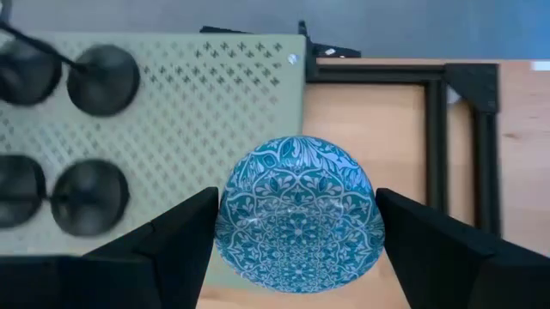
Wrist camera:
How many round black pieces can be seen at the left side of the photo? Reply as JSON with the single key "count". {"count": 4}
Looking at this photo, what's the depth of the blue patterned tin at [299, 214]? I'd estimate 9.3 centimeters.
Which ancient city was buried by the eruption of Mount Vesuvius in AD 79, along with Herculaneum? Pompeii
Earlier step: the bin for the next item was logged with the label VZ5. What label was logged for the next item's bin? VZ5
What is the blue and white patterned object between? The two dark gripper fingers
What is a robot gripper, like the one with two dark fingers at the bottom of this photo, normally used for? It is used to grasp, hold and move objects.
